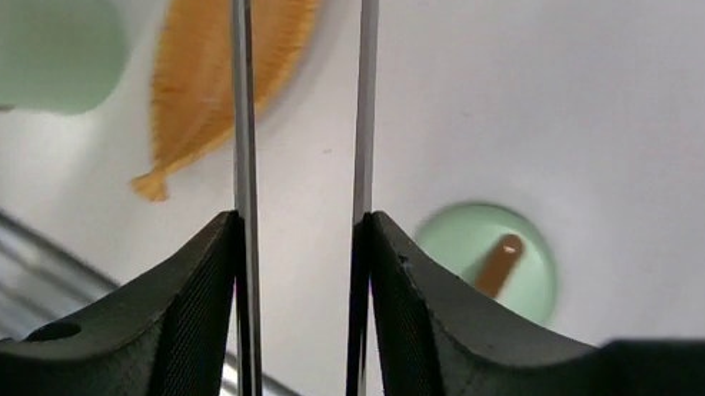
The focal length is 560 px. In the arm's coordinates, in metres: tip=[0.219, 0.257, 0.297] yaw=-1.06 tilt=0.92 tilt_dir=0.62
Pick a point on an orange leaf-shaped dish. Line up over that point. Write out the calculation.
Orange leaf-shaped dish: at (192, 73)
Going straight down, the gripper lands at: (358, 184)
Error right in the picture: about -0.129 m
Error up in the picture: about 0.085 m
Picture right, in the arm's axes = (cos(yaw), sin(yaw)) = (cos(-1.06), sin(-1.06)) = (0.489, -0.872)
Picture up, in the arm's axes = (-sin(yaw), cos(yaw)) = (0.872, 0.489)
Move = error right * picture right + error up * picture up = -0.129 * (0.489, -0.872) + 0.085 * (0.872, 0.489) = (0.011, 0.154) m
Goal = tip + move = (0.219, 0.257) + (0.011, 0.154) = (0.230, 0.411) m
Length of the move = sqrt(0.011^2 + 0.154^2) = 0.154 m
Lined up to begin with (within 0.02 m)? 0.154 >= 0.02, so no
